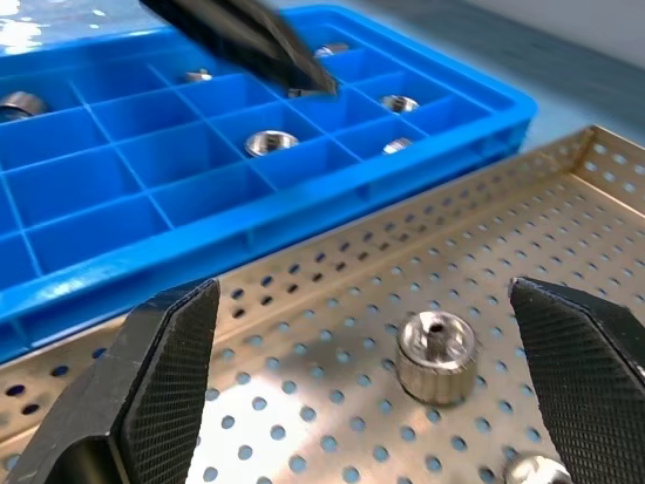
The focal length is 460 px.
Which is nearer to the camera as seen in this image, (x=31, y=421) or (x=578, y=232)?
(x=31, y=421)

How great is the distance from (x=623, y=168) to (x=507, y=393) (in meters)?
0.210

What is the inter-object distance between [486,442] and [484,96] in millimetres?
230

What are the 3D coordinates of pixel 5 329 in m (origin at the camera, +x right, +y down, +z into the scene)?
(-0.110, 0.030, 0.155)

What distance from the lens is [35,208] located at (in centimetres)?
24.6

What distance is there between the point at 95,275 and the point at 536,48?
1.844 feet

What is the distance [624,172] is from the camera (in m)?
0.329

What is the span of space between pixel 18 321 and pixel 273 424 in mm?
104

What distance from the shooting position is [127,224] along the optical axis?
0.230 meters

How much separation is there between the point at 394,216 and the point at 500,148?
100 millimetres

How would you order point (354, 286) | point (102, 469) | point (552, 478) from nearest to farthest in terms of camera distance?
point (102, 469), point (552, 478), point (354, 286)

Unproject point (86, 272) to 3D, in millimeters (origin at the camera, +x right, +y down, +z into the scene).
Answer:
(-84, 11, 161)

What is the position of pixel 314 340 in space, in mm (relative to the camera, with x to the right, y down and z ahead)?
(-4, 48, 223)

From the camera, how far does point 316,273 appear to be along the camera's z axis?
0.236 metres

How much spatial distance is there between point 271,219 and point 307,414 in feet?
0.277

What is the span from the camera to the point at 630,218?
32.2 centimetres

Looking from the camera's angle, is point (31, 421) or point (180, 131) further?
point (180, 131)

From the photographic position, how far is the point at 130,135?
12.04 inches

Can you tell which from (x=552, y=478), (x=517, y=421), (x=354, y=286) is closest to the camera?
(x=552, y=478)

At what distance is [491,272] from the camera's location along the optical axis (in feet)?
0.890

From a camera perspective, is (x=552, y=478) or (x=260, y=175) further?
(x=260, y=175)

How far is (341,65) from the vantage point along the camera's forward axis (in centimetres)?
38.7

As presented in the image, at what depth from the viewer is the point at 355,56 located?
0.391 metres
